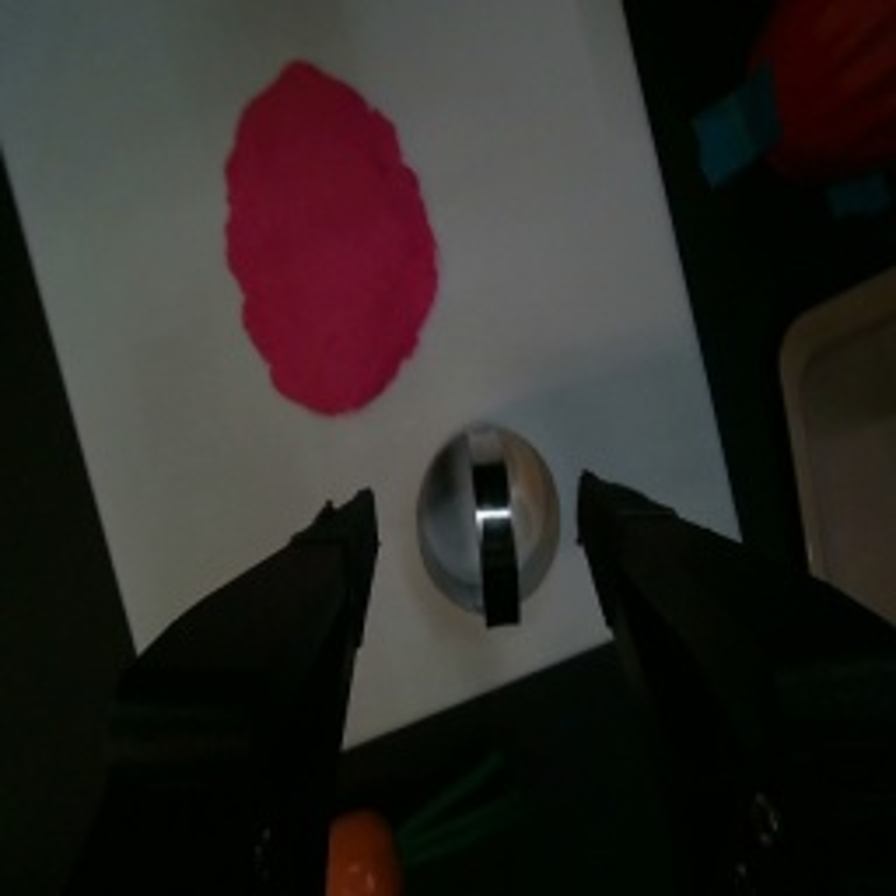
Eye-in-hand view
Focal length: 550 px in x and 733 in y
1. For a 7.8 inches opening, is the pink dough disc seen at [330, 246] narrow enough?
Yes.
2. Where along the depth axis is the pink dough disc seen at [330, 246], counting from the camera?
~24.0 centimetres.
